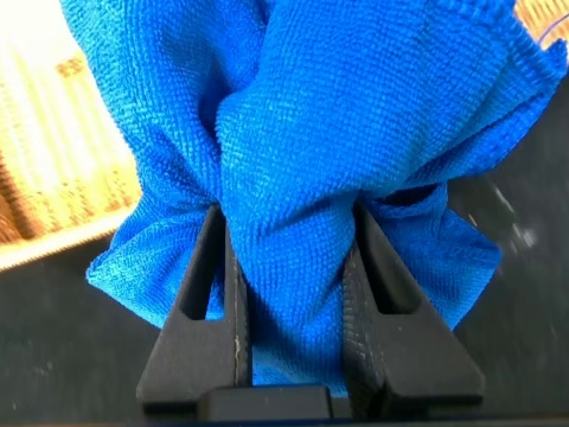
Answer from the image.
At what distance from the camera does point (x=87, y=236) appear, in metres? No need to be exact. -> 0.21 metres
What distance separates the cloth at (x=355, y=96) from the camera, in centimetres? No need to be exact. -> 7 centimetres
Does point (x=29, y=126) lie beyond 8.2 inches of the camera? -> yes
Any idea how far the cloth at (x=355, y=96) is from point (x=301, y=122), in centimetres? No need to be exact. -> 1 centimetre
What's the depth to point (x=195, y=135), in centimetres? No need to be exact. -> 9 centimetres
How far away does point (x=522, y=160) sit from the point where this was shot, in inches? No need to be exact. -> 11 inches
